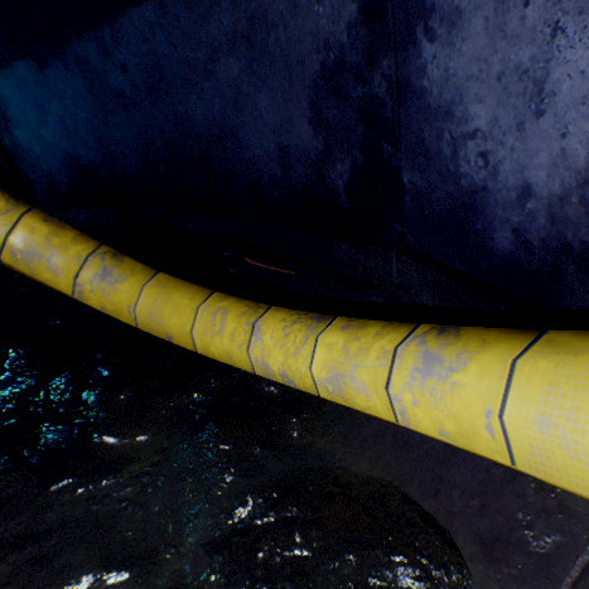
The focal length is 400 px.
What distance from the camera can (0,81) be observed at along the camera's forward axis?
5270 millimetres

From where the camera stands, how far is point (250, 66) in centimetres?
297

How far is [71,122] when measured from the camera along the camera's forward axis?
5.02 metres

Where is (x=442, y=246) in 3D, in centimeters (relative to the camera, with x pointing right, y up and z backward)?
(78, 24, -209)

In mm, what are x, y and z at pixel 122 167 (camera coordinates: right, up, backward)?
(-1913, 1404, -4896)

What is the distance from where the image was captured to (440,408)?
3.84 feet

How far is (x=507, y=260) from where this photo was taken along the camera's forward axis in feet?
5.53

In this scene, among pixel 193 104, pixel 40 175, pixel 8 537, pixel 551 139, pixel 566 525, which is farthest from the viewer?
pixel 40 175

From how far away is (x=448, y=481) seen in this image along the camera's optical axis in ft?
4.80

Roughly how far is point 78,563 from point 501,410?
1.64 meters

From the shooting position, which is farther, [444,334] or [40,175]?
[40,175]

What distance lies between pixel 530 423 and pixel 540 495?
0.60m

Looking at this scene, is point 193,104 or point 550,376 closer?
point 550,376

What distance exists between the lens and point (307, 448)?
189 cm

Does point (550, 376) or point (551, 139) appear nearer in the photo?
point (550, 376)

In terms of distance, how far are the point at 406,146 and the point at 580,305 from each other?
46.0 inches

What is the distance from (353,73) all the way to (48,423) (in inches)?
98.1

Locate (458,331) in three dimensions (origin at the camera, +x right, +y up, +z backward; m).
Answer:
(0.54, -0.12, -1.29)

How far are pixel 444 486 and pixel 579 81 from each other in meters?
1.42

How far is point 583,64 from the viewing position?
1201 millimetres

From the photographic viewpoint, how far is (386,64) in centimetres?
207

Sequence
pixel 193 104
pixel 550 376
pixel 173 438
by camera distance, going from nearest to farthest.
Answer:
pixel 550 376, pixel 173 438, pixel 193 104

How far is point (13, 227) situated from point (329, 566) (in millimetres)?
2493
